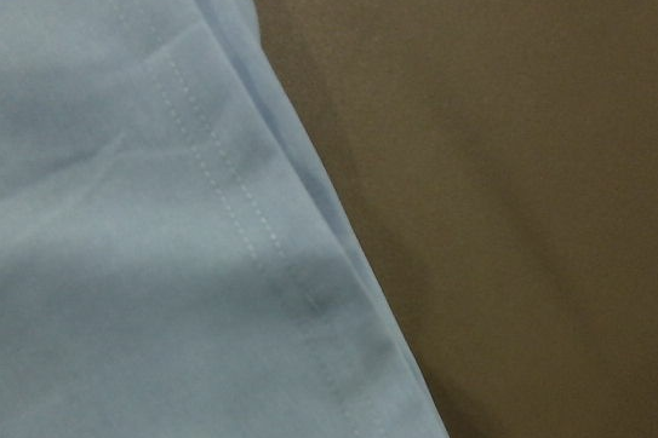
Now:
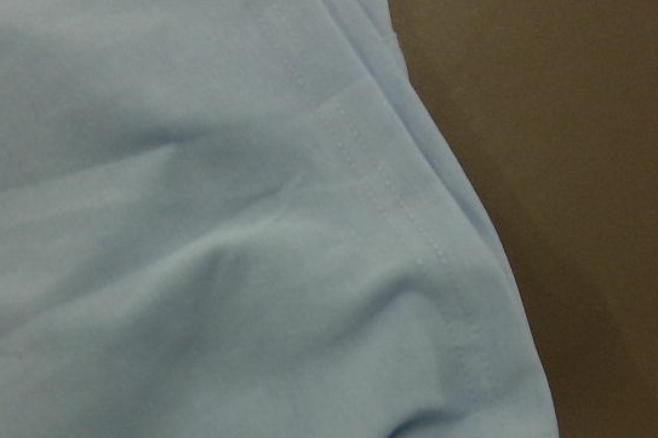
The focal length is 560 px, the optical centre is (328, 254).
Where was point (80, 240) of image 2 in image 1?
out of view
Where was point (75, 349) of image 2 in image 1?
out of view
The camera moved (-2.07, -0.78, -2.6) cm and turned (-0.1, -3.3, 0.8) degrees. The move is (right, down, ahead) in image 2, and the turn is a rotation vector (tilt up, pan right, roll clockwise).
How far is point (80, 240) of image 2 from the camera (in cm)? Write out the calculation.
In image 1: out of view, so can't triangulate
Depth ≈ 17.5 cm
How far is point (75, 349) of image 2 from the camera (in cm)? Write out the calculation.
In image 1: out of view, so can't triangulate
Depth ≈ 17.2 cm
